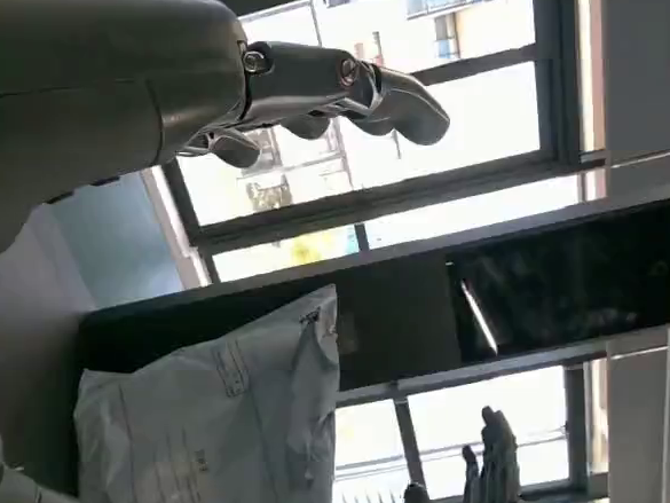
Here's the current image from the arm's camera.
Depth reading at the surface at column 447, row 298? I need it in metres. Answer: The camera is 0.44 metres from the surface at column 447, row 298.
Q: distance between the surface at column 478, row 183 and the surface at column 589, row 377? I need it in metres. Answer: That's roughly 1.09 metres.
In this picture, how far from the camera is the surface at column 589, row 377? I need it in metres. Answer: Around 2.31 metres.
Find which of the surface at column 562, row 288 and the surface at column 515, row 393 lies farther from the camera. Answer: The surface at column 515, row 393 is more distant.
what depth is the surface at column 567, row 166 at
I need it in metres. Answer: Maybe 2.00 metres.
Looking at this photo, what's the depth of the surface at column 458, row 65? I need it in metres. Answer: Roughly 1.90 metres from the viewpoint.
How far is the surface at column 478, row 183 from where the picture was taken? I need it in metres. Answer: The depth is 2.05 metres.
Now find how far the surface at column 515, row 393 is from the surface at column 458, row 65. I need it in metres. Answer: Approximately 1.54 metres.
